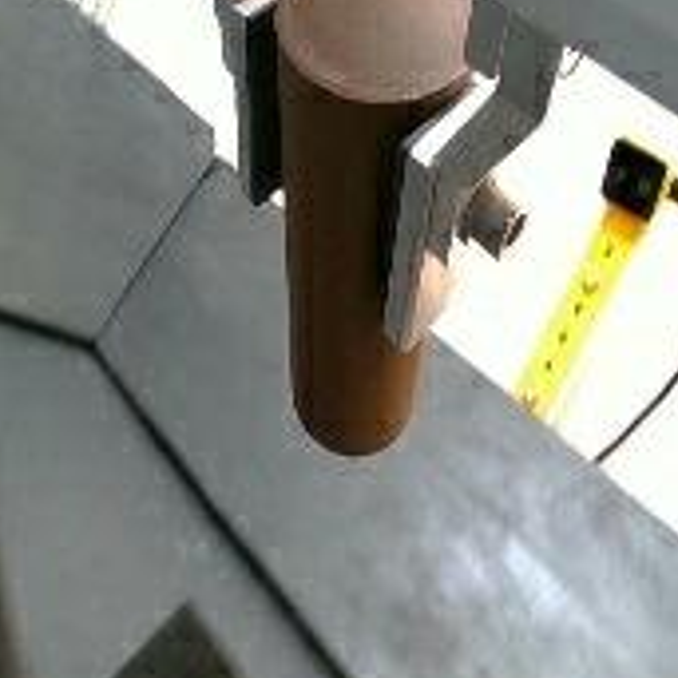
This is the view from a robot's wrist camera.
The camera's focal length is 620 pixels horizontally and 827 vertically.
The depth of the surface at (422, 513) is 0.379 meters.
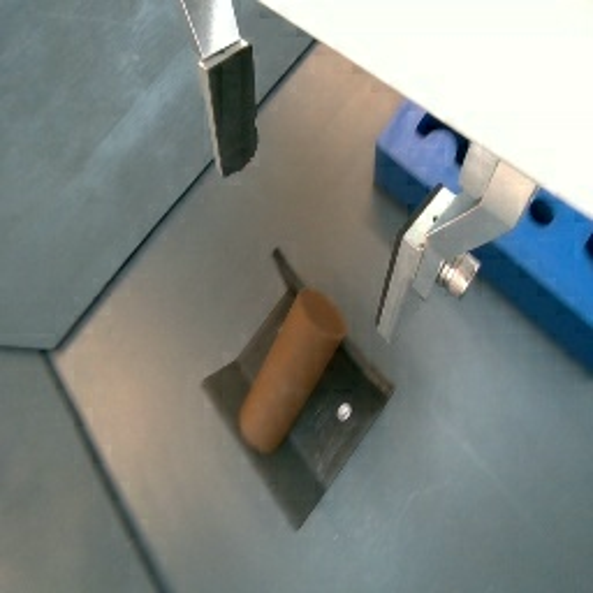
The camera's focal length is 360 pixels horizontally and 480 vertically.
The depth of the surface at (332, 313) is 0.266 meters.
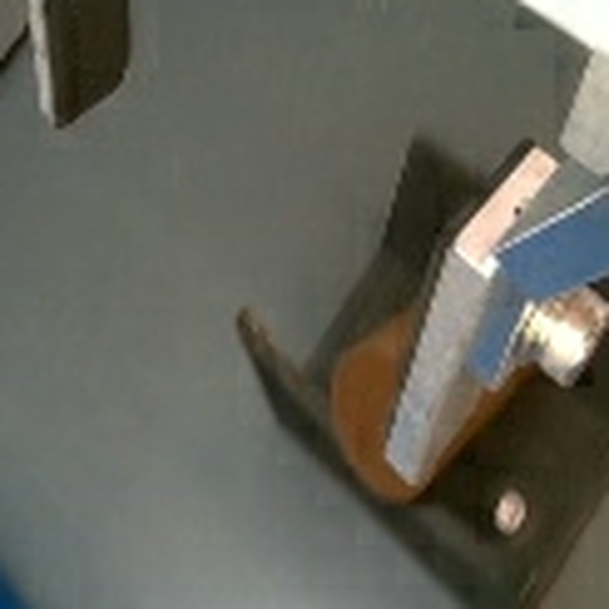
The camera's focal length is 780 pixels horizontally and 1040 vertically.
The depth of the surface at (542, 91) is 0.387 meters.
